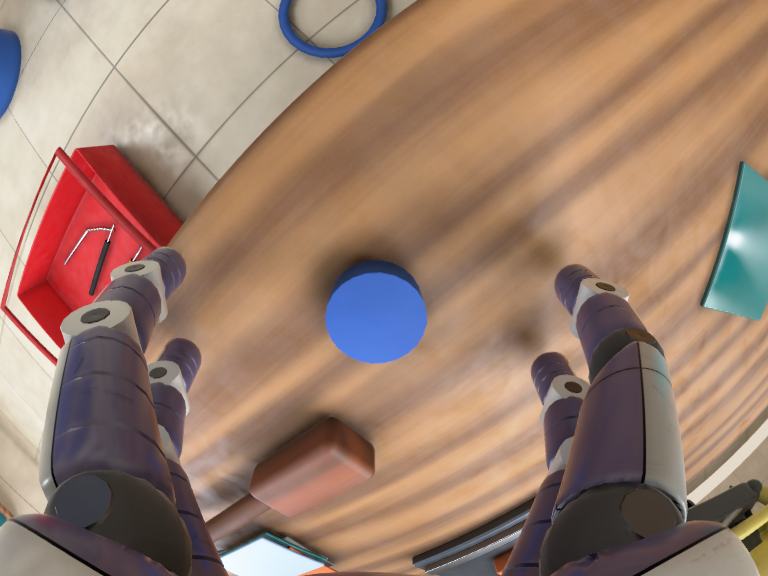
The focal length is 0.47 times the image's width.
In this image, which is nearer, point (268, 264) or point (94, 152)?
point (268, 264)

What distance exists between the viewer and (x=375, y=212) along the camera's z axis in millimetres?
198

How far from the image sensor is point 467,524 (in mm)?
316

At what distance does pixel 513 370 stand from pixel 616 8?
10.21 inches

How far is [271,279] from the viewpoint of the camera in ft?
0.692

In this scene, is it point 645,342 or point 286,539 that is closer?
point 645,342

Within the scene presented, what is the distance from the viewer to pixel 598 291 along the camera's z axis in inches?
5.82

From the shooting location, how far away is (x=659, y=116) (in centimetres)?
17.5

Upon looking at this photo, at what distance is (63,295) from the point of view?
3.345 feet

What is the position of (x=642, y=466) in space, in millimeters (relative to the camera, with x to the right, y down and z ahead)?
(50, 34, 52)

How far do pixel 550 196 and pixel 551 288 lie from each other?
2.35 inches

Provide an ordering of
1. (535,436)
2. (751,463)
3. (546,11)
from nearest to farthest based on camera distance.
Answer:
(546,11), (535,436), (751,463)

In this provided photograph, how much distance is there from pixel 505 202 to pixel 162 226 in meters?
0.944

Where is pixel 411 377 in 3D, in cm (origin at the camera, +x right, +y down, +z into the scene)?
(1.9, 6.0, 24.0)

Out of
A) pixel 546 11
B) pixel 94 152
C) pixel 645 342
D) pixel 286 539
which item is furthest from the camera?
pixel 94 152

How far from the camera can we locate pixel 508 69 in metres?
0.169

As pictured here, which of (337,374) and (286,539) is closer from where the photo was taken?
(337,374)

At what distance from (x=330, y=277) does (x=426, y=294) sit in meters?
0.058

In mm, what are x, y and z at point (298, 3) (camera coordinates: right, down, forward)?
(-228, -759, 745)

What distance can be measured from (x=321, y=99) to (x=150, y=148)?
39.63 inches

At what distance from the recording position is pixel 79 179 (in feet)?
2.121

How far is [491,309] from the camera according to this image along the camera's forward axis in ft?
0.730

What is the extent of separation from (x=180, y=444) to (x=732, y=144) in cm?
41.7
